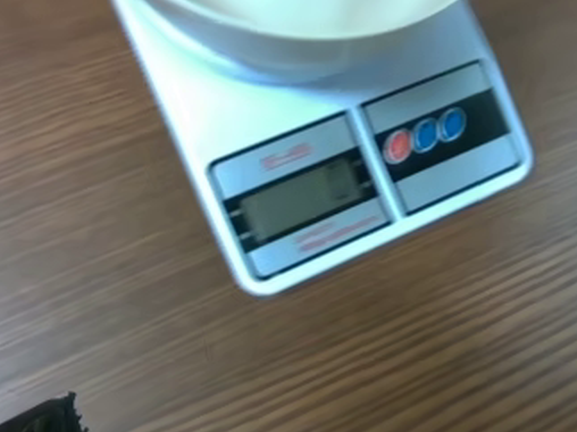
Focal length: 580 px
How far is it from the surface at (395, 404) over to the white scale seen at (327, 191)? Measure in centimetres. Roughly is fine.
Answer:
10cm
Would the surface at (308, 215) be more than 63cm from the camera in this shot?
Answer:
no
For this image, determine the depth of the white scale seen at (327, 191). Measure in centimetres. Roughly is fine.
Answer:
26cm
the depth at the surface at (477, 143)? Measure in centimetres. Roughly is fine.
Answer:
27cm
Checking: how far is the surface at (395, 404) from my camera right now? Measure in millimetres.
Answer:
264mm
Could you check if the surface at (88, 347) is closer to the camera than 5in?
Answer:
no
